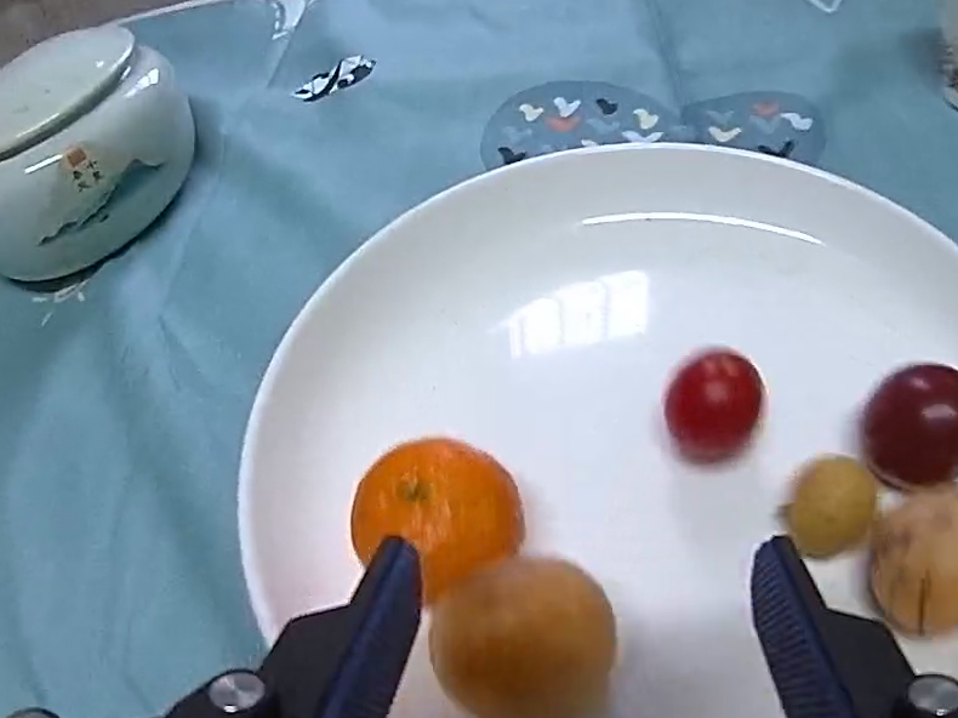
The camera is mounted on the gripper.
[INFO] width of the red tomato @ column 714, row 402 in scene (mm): 30
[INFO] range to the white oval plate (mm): 264
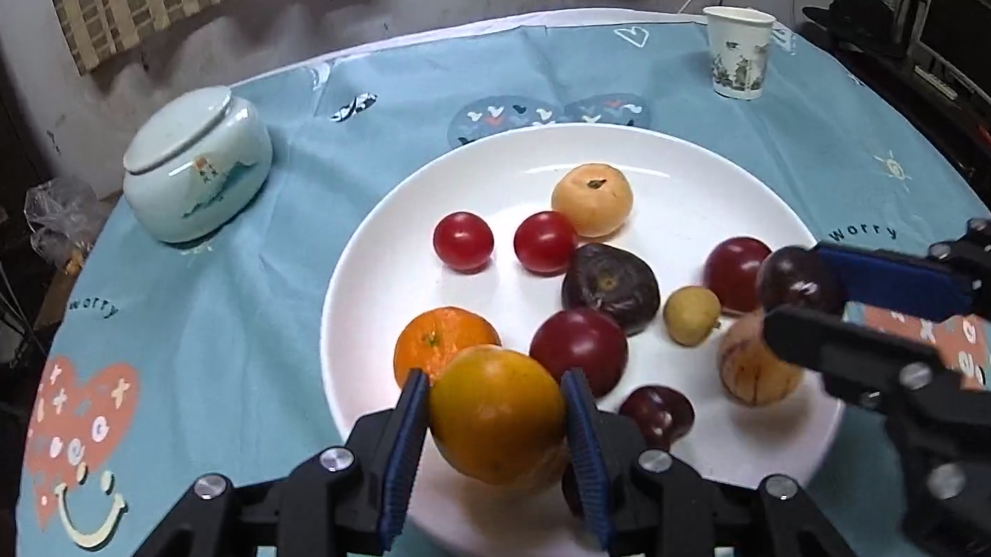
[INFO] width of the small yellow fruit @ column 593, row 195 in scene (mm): 40
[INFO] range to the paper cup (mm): 298
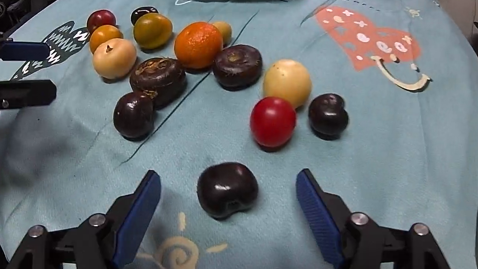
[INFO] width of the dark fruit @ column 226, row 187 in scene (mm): 32
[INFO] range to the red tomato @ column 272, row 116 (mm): 138
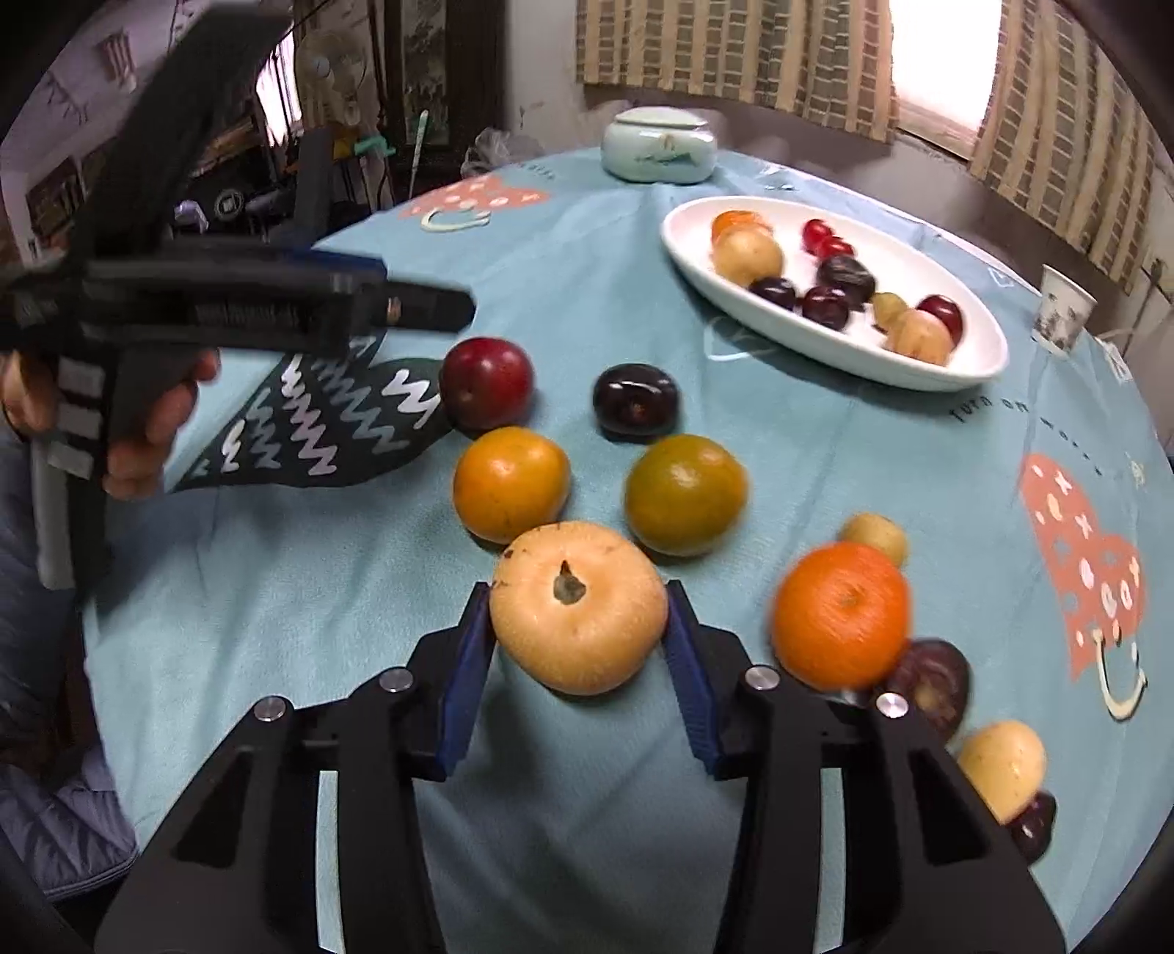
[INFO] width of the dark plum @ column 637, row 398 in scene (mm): 33
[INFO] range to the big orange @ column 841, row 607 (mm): 104
